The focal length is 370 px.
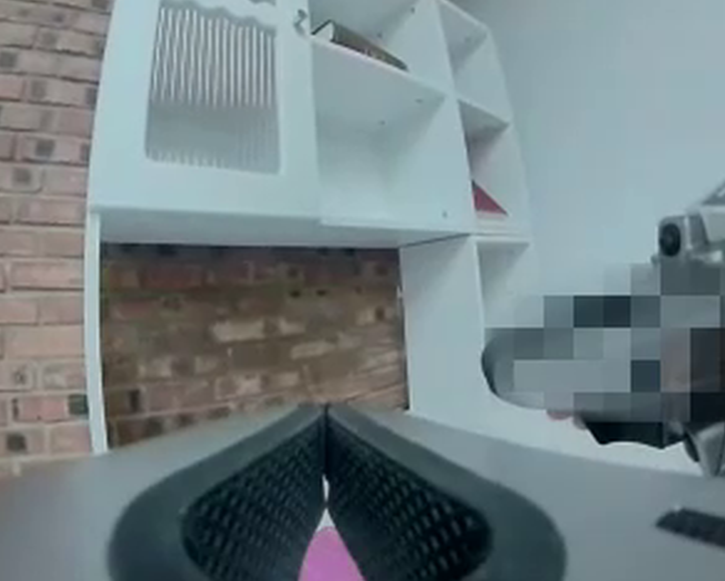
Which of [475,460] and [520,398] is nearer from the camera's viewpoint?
[475,460]

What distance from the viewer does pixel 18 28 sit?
42.9 cm

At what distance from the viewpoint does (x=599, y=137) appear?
105.7 cm

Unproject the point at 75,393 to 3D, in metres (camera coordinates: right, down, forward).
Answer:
(-0.491, 0.200, 0.549)

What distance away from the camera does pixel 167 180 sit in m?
0.38

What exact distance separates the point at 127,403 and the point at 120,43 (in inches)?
23.57

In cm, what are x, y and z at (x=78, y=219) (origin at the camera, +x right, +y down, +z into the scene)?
(-50.3, -11.1, 54.6)

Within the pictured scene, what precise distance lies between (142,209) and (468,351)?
688mm

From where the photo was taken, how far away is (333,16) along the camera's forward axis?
0.82 m

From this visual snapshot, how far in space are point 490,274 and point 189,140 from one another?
2.898 ft

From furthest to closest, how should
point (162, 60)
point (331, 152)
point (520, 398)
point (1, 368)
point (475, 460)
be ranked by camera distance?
point (331, 152), point (1, 368), point (162, 60), point (520, 398), point (475, 460)

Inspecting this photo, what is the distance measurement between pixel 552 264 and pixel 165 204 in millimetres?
1205

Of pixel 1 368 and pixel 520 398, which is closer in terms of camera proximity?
pixel 520 398

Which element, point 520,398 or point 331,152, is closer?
point 520,398

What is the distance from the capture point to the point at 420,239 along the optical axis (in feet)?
2.70

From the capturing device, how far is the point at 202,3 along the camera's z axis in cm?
38.9

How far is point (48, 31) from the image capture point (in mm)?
468

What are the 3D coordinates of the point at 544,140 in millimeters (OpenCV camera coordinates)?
(645, -498, 1186)

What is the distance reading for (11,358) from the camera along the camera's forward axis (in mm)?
478

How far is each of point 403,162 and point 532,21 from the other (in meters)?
0.90

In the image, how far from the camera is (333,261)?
919mm

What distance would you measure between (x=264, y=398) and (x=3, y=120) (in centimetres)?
75.7

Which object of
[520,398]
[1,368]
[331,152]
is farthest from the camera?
[331,152]
